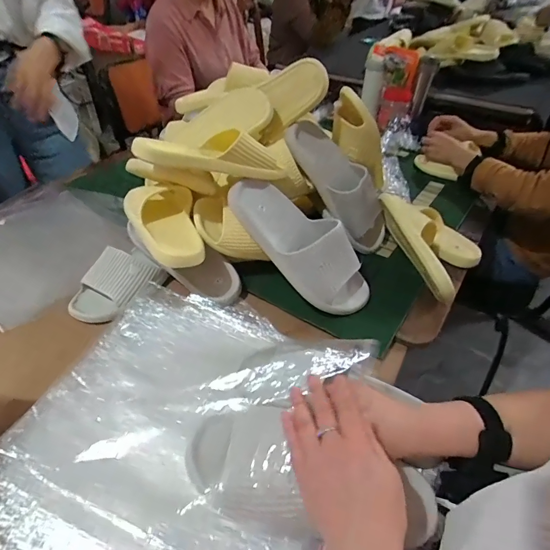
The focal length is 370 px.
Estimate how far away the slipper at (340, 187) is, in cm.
73.1
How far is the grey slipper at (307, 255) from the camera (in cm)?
61.2
